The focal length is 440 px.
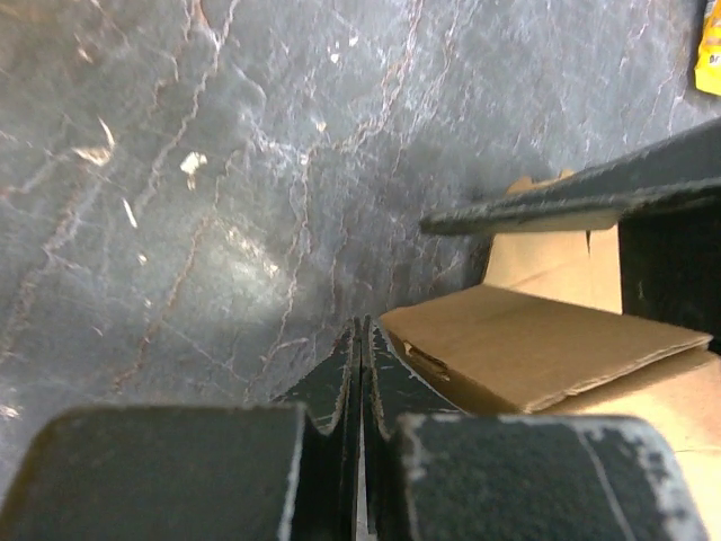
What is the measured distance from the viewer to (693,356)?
0.10m

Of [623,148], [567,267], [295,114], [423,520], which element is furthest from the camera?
[623,148]

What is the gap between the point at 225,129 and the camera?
0.450ft

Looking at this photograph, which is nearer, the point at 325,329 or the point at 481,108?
the point at 325,329

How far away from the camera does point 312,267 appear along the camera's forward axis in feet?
0.51

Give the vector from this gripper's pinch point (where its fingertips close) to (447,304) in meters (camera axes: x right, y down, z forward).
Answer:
(0.032, -0.007, 0.015)

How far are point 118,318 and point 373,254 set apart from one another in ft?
0.28

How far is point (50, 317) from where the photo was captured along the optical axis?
11.5cm

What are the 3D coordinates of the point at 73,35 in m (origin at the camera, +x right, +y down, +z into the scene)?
(-0.078, -0.063, 0.116)

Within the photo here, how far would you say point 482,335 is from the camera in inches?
5.06

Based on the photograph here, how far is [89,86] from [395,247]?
110mm

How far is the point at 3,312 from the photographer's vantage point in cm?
11.0

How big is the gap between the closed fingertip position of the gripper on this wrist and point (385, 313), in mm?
24

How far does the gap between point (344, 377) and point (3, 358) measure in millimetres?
88

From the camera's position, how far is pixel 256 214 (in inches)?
5.64

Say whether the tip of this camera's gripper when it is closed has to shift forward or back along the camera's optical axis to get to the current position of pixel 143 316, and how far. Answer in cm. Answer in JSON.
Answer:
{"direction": "back", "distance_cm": 2.2}

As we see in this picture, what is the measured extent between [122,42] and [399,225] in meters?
0.11

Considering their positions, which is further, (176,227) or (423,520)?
(176,227)

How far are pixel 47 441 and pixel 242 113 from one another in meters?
0.13

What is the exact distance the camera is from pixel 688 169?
10.3 centimetres

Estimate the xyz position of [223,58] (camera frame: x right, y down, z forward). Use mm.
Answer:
(-45, -66, 136)

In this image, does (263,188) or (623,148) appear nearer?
(263,188)

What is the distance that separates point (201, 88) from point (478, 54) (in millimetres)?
122

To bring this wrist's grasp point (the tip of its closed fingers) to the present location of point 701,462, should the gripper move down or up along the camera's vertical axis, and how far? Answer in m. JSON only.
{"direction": "down", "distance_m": 0.022}

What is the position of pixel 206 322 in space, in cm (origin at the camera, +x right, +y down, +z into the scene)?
(-5.0, 1.6, 13.6)

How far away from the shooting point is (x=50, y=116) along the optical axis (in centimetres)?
11.4

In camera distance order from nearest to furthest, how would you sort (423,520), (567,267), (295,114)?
(423,520) < (295,114) < (567,267)
